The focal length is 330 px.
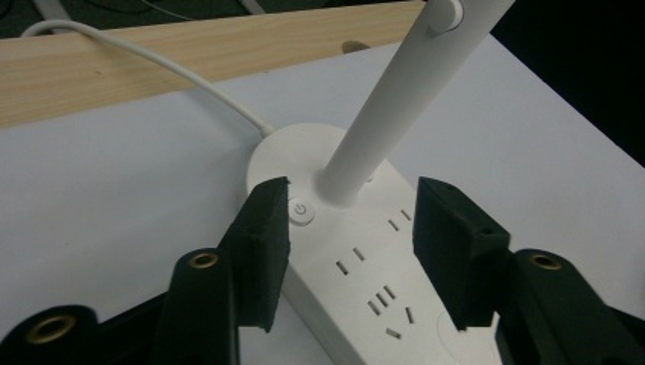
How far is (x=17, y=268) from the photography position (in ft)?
0.471

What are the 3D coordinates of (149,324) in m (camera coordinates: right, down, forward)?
(-0.034, 0.028, 0.064)

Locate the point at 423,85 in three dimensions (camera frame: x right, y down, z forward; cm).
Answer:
(3.6, -3.5, 11.8)

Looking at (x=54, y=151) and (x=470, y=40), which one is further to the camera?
(x=54, y=151)

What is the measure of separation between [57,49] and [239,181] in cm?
17.0

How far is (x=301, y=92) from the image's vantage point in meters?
0.270

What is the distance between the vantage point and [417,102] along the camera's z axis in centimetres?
12.4

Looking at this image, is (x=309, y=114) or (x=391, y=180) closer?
(x=391, y=180)

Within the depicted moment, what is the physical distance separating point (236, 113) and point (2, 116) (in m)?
0.136

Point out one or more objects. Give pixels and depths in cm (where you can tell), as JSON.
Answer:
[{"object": "round power button", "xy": [301, 212], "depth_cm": 17.0}, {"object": "white cable", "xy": [158, 60]}, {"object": "wooden strip", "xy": [189, 53], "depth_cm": 27.7}]

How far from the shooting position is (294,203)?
171 mm

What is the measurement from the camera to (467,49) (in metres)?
0.106

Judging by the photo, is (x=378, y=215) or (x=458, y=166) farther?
(x=458, y=166)

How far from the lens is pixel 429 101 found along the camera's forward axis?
0.126m

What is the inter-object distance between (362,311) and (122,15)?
140.1 centimetres

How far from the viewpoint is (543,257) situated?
0.068m

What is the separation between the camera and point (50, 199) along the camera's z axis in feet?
0.532

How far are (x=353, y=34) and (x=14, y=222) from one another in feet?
1.168
